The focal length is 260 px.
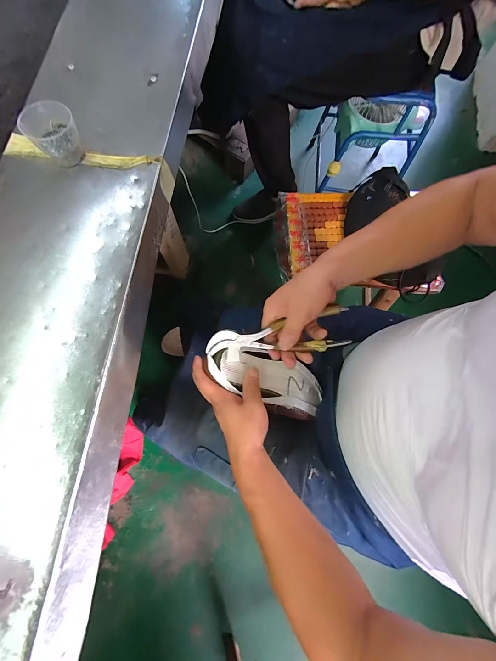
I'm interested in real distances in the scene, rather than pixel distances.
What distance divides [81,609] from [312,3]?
3.694 ft

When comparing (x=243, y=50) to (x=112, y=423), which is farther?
(x=243, y=50)

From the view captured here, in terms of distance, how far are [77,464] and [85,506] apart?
0.155ft

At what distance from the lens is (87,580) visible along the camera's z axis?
0.291 m

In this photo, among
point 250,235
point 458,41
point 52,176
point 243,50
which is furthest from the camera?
point 250,235

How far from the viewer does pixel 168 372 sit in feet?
3.272

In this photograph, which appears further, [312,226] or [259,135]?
[259,135]

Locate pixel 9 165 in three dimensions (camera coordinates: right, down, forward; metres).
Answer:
(-0.335, -0.232, 0.369)

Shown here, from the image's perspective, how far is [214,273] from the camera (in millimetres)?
1053

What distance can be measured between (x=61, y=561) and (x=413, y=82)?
106.8 centimetres

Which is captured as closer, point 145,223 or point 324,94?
point 145,223

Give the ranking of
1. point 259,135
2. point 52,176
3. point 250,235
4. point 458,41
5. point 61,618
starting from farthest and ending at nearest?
point 250,235 > point 259,135 > point 458,41 > point 52,176 > point 61,618

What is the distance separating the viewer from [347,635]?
0.775 feet

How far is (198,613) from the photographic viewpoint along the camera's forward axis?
0.841m

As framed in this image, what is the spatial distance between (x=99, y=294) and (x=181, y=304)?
2.239ft

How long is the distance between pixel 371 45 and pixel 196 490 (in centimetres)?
130.8

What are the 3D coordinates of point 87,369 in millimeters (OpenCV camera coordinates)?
(-195, 47, 319)

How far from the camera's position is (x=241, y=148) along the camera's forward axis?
3.449 ft

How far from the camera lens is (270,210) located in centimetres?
106.7

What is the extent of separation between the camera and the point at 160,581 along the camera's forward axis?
2.695ft

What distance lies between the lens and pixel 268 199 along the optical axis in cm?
103.9

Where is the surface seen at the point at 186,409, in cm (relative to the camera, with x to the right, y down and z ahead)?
(-11.2, 14.4, 47.7)

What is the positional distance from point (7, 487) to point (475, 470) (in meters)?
0.450
